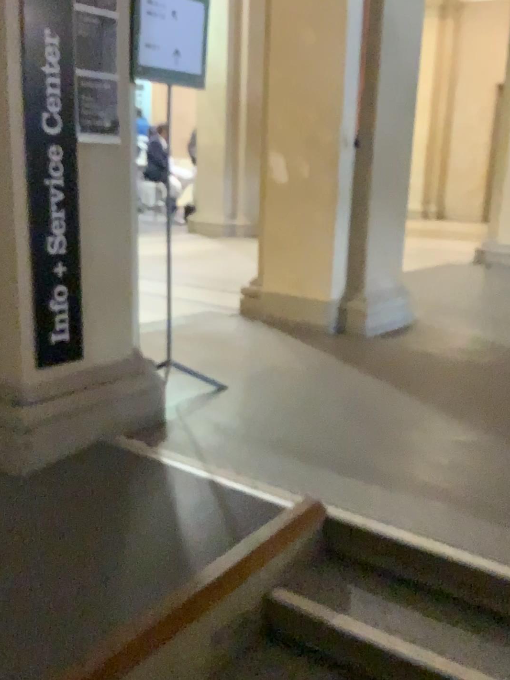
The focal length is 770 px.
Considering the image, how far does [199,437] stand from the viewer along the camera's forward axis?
10.4 ft

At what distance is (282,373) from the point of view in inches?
162

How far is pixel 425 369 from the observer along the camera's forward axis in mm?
4305

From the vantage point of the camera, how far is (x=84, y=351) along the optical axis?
10.2ft

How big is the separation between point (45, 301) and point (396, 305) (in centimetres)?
257

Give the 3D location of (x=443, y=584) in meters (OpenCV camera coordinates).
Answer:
(0.57, 0.74, 2.29)

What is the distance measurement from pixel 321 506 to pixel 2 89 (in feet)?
5.73

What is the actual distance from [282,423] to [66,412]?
3.05 ft

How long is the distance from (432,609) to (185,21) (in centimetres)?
261

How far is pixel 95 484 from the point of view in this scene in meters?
2.76

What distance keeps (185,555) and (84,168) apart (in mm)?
1498

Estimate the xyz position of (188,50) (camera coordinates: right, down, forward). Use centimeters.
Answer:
(-29, -128, 347)

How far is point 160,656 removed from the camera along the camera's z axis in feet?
6.42

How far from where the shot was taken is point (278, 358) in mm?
4392

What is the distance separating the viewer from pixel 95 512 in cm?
257

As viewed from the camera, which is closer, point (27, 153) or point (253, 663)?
point (253, 663)

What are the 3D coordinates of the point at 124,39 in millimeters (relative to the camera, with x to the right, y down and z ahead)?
(-495, -1139, 2979)

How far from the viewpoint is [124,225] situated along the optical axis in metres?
3.15

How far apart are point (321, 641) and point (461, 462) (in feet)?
3.56
